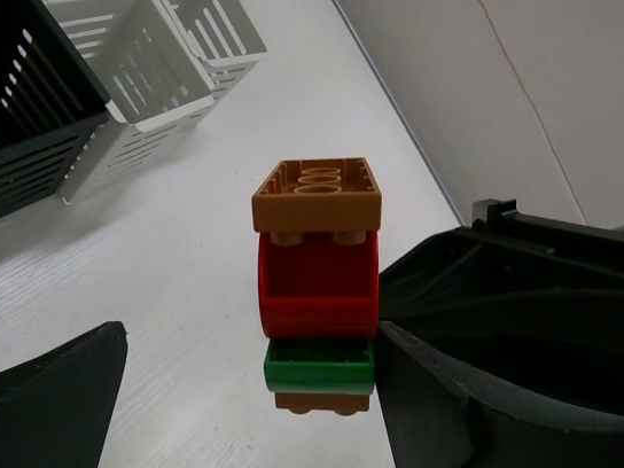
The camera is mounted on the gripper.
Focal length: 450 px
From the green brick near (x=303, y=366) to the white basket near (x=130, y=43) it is 28.6 cm.
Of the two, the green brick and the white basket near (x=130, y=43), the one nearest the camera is the green brick.
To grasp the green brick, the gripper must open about 1.4 cm.
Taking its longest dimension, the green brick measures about 2.8 cm.
